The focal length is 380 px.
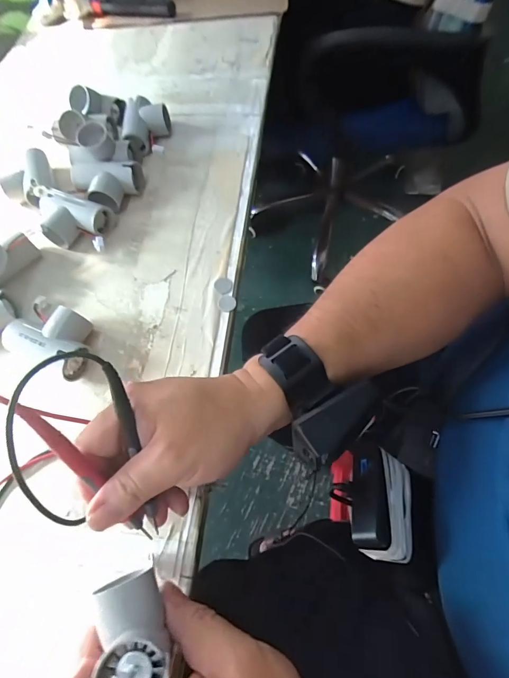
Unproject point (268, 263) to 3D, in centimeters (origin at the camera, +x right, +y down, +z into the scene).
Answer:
(4.8, -26.1, 130.7)

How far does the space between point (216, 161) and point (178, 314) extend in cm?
21.9

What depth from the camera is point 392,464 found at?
0.964 ft

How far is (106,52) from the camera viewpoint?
24.63 inches

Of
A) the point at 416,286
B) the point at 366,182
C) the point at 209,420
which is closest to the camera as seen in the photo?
the point at 209,420

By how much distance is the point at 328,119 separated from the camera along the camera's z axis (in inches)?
31.99

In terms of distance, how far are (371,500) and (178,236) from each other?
0.315 m

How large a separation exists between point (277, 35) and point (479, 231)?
54.6cm

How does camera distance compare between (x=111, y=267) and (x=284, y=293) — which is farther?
(x=284, y=293)

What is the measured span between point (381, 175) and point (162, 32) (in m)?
1.003

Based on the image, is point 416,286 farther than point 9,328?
No

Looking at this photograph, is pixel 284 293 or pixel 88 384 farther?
pixel 284 293

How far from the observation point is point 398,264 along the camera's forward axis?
279 mm

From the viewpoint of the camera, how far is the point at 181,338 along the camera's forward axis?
0.356 m

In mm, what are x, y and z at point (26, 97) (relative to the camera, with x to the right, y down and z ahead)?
(-376, -399, 625)

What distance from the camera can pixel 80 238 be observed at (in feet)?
1.369

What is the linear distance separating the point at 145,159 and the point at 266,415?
0.379 metres

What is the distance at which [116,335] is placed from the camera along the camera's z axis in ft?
1.203

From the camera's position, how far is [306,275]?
4.115 ft

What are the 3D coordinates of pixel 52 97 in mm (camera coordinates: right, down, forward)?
(-337, -403, 630)

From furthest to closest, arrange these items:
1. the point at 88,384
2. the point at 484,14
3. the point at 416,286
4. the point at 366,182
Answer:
the point at 366,182 > the point at 484,14 > the point at 88,384 > the point at 416,286

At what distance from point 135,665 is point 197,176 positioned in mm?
446

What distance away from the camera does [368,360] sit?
0.281 m
